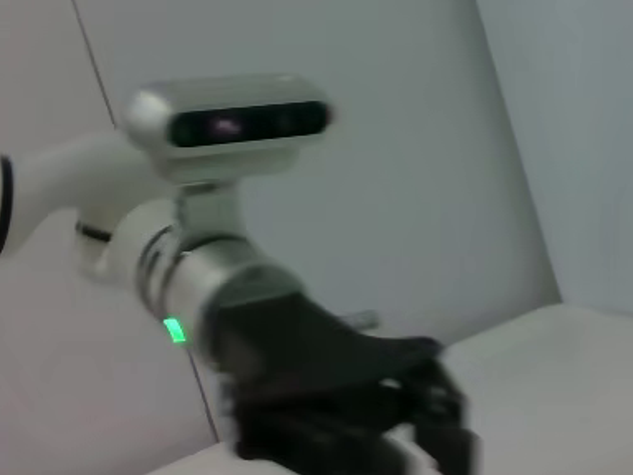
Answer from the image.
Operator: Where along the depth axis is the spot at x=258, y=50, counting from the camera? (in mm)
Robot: Around 940 millimetres
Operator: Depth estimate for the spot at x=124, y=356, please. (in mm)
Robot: Around 930 millimetres
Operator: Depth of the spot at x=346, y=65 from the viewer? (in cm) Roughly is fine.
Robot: Around 97 centimetres
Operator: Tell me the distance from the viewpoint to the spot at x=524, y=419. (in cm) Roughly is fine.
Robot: Around 78 centimetres
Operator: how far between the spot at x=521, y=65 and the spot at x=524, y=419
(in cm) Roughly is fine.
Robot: Around 37 centimetres
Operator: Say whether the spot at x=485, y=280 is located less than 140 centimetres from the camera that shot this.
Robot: Yep
